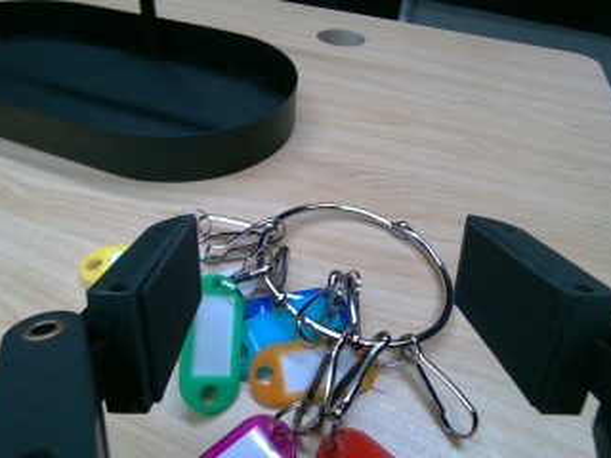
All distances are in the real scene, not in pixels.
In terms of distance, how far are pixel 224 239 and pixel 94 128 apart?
0.09 metres

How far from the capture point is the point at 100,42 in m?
0.36

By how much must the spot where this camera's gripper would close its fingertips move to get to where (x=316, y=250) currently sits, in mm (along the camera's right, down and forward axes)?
(-1, 4, 89)

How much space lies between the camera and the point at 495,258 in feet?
0.28

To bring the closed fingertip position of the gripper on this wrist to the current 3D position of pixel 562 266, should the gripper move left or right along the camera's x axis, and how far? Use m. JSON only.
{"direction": "right", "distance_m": 0.040}

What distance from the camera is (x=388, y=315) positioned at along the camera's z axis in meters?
0.18

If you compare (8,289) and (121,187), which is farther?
(121,187)

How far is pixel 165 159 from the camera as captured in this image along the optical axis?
220 millimetres

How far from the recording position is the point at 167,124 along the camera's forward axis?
0.898 ft

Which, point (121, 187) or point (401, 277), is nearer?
point (401, 277)

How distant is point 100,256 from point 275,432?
0.351 ft

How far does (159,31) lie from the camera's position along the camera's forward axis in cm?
33.3

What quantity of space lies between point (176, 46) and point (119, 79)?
0.06 meters

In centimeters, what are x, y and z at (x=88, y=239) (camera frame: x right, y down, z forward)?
(-10.4, 0.5, 19.6)

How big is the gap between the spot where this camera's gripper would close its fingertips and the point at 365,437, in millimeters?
67

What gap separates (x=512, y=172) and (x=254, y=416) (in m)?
0.22

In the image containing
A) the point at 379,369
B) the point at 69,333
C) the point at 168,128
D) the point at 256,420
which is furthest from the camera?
the point at 168,128

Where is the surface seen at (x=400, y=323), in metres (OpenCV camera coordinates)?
(0.040, 0.040, 0.175)

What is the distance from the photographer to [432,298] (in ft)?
0.61

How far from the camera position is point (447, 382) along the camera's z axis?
0.482 ft

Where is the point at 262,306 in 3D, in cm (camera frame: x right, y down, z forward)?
(-1.7, 3.1, 16.6)

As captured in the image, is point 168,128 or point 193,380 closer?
point 193,380

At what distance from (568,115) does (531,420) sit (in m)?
0.27

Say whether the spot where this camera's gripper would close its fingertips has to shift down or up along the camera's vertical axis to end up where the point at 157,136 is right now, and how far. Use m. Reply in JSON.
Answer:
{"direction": "up", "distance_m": 0.054}

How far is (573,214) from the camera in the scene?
9.39 inches

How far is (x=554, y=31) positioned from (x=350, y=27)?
129.4cm

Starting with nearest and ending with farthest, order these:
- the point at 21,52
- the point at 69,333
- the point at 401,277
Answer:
the point at 69,333
the point at 401,277
the point at 21,52
